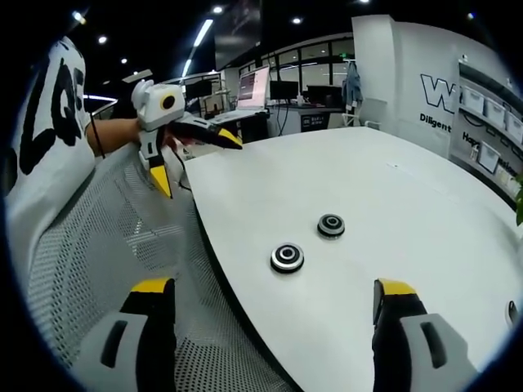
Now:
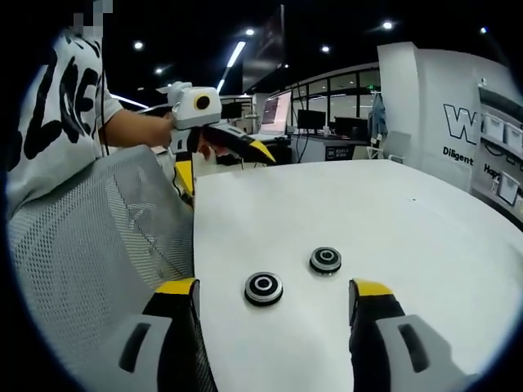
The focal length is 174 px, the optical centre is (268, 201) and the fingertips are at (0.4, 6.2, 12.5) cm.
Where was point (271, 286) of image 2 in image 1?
[294, 255]
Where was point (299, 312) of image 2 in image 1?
[320, 278]
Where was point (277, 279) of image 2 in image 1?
[298, 248]
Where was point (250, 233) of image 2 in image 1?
[257, 209]
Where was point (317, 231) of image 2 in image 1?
[316, 199]
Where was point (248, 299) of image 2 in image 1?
[275, 268]
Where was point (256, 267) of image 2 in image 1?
[273, 238]
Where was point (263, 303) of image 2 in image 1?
[289, 271]
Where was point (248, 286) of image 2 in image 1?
[273, 256]
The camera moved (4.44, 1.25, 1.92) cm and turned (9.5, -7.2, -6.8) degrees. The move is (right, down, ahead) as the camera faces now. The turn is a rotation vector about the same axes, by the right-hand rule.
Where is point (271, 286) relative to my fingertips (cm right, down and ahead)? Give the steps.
Match in image 1: (294, 255)
Lens distortion: small
Corrected for the turn = (294, 255) rotated by (-9.5, 7.2, 6.8) degrees = (310, 295)
Shift in x = 310 − 271 = 39 px
Pixels from centre = 310 − 268 = 42 px
Depth = (focal length × move right − pixels from centre × move ahead) / shift = (174 × 4.44 − 42 × 1.92) / 39 = (772.56 − 80.64) / 39 = 691.92 / 39 = 17.7 cm
Right of the camera ≈ 0.4 cm
Down from the camera ≈ 9.4 cm
Offset = (right, down, depth) − fingertips = (0.4, 9.4, 17.7) − (0.4, 6.2, 12.5) = (0.0, 3.2, 5.2) cm
If I closed now, would that point be between the fingertips? no
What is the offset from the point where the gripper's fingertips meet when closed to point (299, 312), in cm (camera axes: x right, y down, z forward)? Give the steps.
Match in image 1: (320, 278)
Lens distortion: noticeable, but triangulation still works here
Corrected for the turn = (320, 278) rotated by (-9.5, 7.2, 6.8) degrees = (339, 329)
Shift in x = 339 − 299 = 40 px
Pixels from centre = 339 − 268 = 71 px
Depth = (focal length × move right − pixels from centre × move ahead) / shift = (174 × 4.44 − 71 × 1.92) / 40 = (772.56 − 136.32) / 40 = 636.24 / 40 = 15.9 cm
Right of the camera ≈ 3.4 cm
Down from the camera ≈ 12.0 cm
Offset = (right, down, depth) − fingertips = (3.4, 12.0, 15.9) − (0.4, 6.2, 12.5) = (3.0, 5.8, 3.4) cm
If I closed now, would that point be between the fingertips? no
